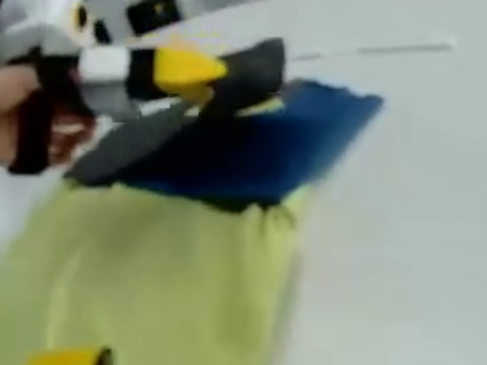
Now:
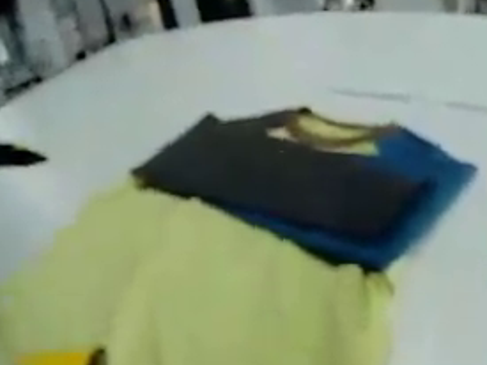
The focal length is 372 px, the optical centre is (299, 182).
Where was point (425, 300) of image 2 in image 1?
[332, 226]
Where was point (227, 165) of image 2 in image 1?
[145, 149]
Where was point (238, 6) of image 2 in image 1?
[168, 16]
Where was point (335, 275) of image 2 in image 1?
[238, 220]
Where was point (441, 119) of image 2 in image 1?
[351, 67]
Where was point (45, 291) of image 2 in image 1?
out of view
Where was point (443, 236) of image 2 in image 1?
[349, 165]
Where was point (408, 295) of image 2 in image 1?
[311, 222]
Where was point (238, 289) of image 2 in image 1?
[151, 252]
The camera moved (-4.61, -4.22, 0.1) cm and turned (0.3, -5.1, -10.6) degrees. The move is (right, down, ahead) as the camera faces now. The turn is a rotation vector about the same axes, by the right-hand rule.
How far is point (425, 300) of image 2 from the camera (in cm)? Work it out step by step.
Same point in image 1: (332, 226)
Lens distortion: too large to triangulate
Depth ~ 21.9 cm
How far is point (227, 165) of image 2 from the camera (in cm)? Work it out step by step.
Same point in image 1: (145, 149)
Lens distortion: too large to triangulate
Depth ~ 38.5 cm
